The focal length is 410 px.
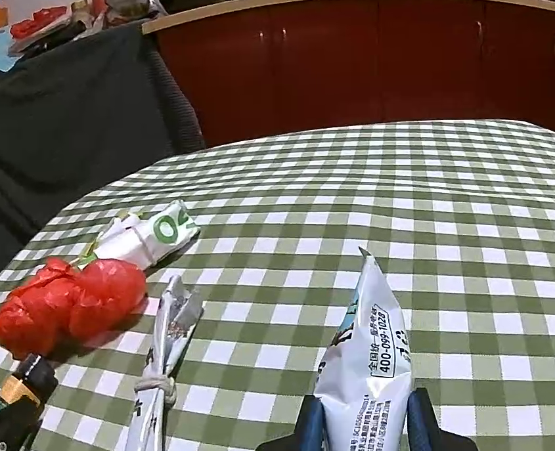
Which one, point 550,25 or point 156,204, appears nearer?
point 156,204

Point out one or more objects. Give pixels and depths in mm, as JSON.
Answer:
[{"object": "pale snack bag", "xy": [365, 392], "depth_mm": 108}]

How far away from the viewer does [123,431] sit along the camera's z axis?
162mm

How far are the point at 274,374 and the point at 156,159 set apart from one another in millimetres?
1262

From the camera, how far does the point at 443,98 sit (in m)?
1.296

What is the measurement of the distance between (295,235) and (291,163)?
171mm

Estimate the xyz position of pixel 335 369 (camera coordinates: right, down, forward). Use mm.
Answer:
(17, 43, 116)

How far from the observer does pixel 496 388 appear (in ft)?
0.467

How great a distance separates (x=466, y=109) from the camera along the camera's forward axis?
131.4 cm

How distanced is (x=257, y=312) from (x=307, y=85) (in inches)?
46.60

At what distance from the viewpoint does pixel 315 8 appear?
114.8 cm

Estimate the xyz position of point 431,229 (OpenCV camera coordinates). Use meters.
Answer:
(0.100, 0.001, 0.250)

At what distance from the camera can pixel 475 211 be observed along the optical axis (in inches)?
10.36

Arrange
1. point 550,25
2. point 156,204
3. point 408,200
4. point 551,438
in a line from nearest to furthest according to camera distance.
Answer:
point 551,438
point 408,200
point 156,204
point 550,25

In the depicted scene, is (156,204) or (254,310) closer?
(254,310)

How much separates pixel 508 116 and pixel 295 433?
1571 mm

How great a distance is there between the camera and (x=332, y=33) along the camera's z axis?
1.192 metres

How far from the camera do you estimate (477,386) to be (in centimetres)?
14.6
